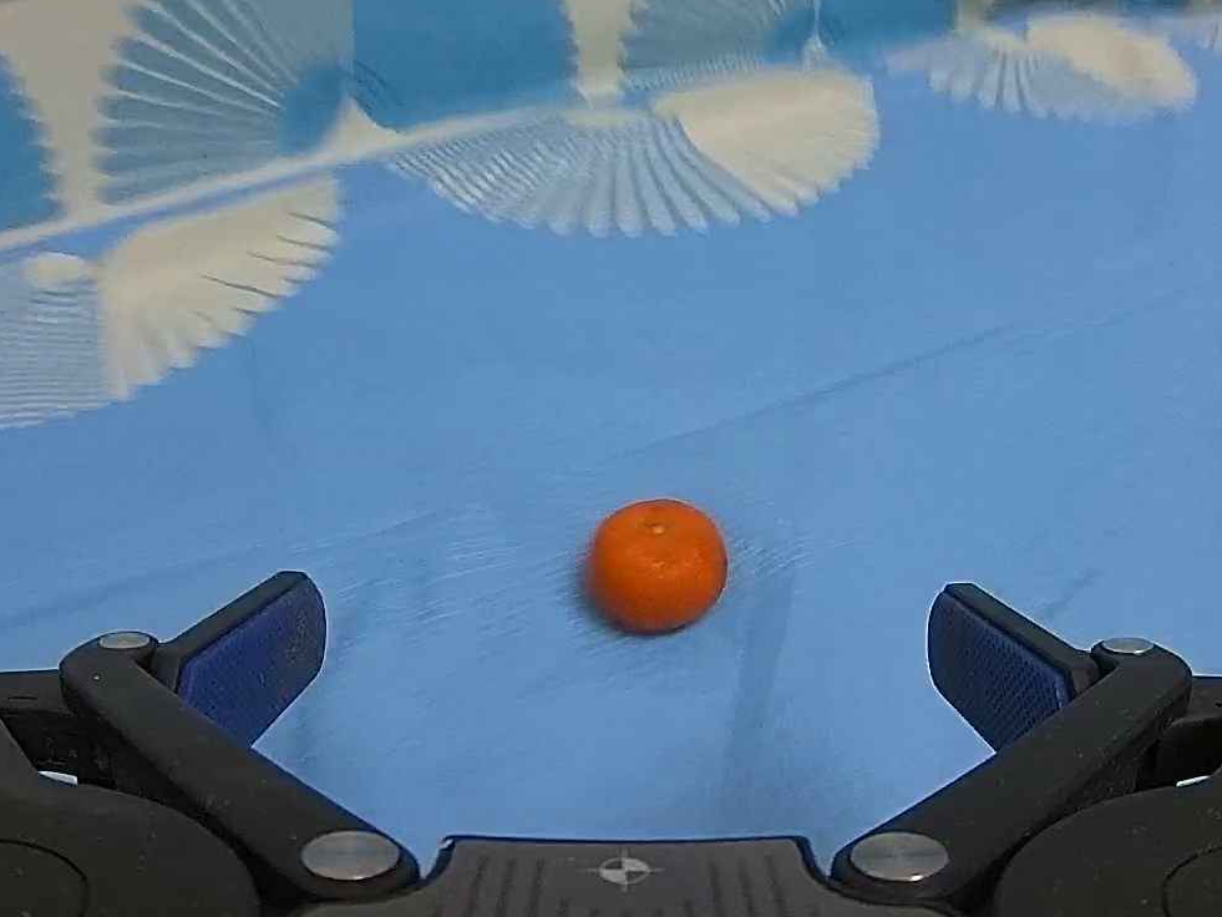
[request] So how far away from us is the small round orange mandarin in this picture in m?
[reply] 0.231
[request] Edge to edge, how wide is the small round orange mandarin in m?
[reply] 0.038
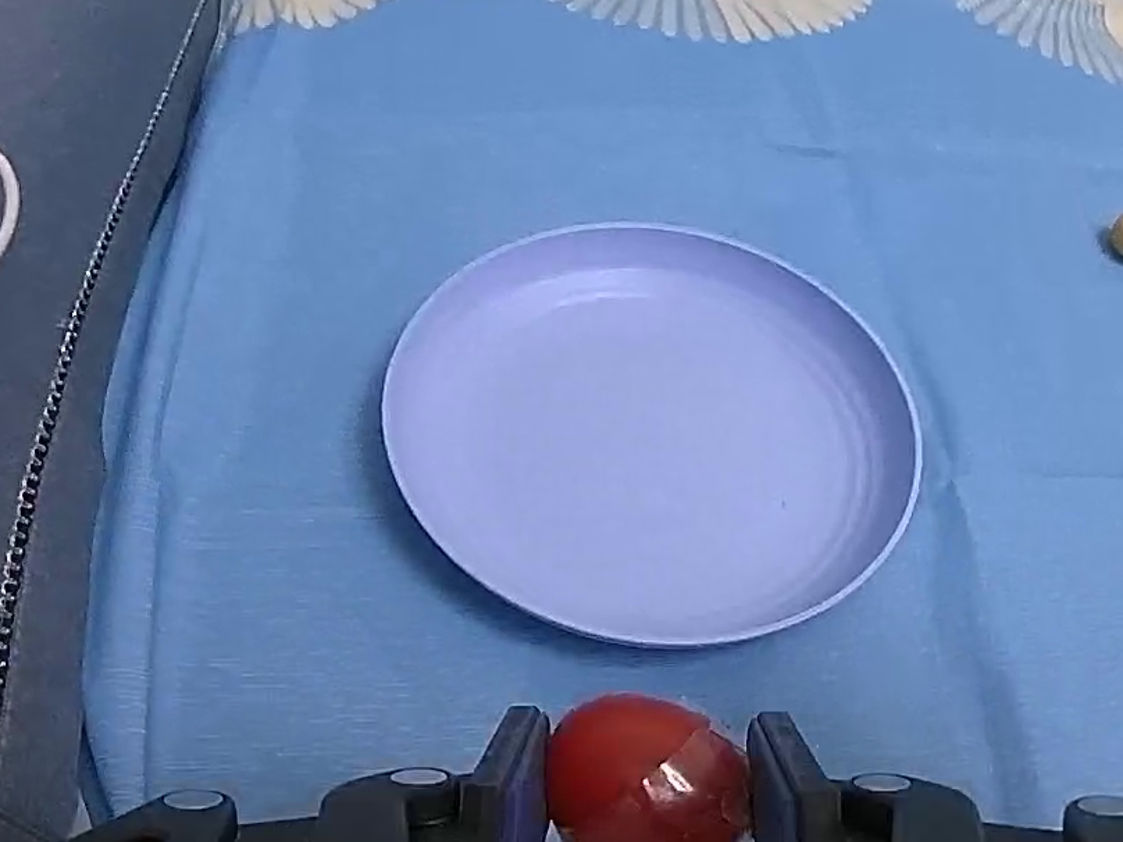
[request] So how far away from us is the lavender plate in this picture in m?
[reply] 0.396
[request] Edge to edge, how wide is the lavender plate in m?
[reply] 0.201
